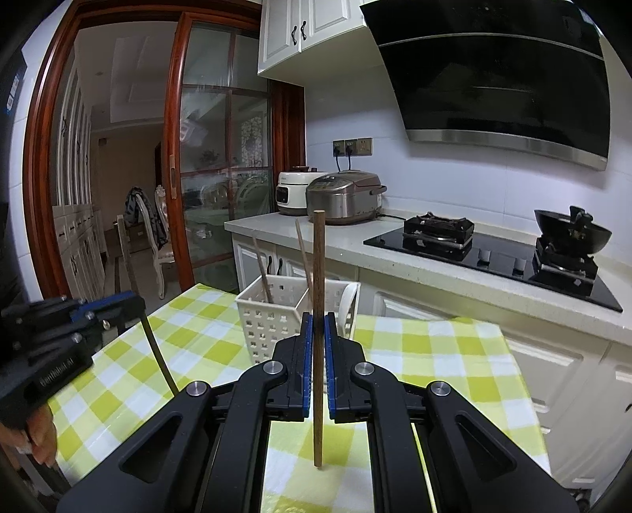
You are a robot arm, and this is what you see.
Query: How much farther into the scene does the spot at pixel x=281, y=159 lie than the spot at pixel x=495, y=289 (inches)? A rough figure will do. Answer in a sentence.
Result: Subtracting the depth of the spot at pixel x=495, y=289 from that of the spot at pixel x=281, y=159 gives 42 inches.
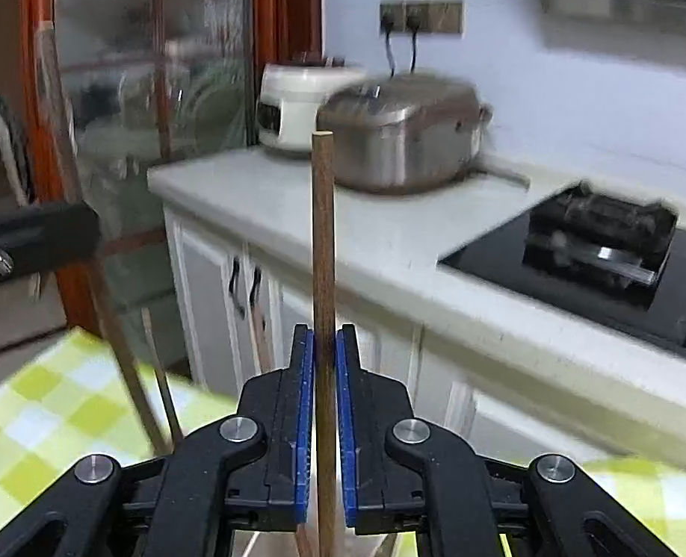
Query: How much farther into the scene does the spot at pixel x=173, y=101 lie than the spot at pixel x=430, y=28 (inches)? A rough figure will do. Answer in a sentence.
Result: Subtracting the depth of the spot at pixel x=430, y=28 from that of the spot at pixel x=173, y=101 gives 6 inches.
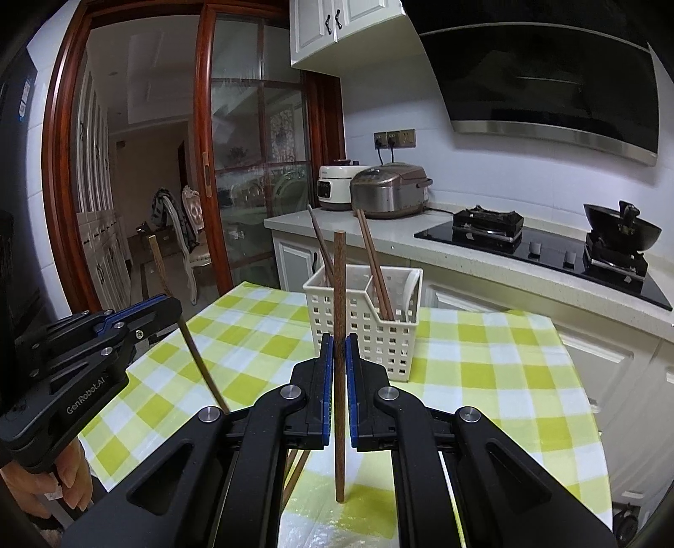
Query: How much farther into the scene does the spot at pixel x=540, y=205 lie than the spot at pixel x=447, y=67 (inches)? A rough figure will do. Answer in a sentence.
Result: Subtracting the depth of the spot at pixel x=447, y=67 from that of the spot at pixel x=540, y=205 gives 5 inches.
